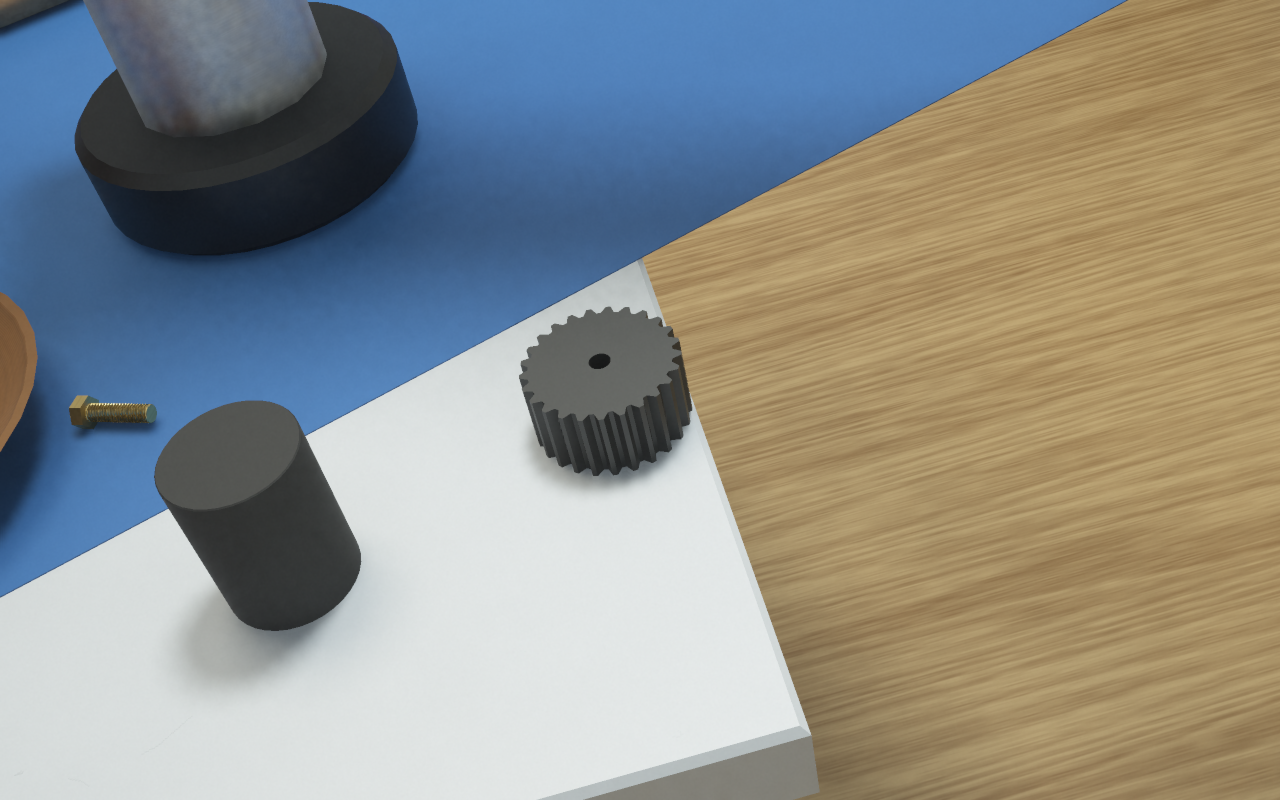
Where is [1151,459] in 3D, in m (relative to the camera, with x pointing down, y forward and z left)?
(0.051, 1.172, -0.441)

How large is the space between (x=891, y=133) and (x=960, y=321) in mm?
334

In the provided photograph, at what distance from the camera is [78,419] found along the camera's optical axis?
41.4 centimetres

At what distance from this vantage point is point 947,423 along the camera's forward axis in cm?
124.0

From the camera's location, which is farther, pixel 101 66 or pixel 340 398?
pixel 101 66

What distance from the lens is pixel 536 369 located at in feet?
1.224

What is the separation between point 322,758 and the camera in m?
0.321

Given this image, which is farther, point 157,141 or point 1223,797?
point 1223,797

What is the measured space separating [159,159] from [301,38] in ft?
0.208

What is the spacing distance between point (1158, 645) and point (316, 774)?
87.2cm

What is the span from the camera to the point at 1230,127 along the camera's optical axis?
58.14 inches

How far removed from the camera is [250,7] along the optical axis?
0.444m

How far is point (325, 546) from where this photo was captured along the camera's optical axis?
34.3 cm

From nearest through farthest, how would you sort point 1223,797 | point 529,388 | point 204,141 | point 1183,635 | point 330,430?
point 529,388, point 330,430, point 204,141, point 1223,797, point 1183,635

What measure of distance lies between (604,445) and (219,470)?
0.099 meters

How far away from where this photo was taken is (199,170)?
1.476 ft

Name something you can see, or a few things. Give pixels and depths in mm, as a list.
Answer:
- gear [606, 390]: 363 mm
- cylinder [259, 514]: 322 mm

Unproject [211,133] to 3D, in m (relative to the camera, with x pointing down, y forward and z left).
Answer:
(-0.091, 0.464, 0.146)
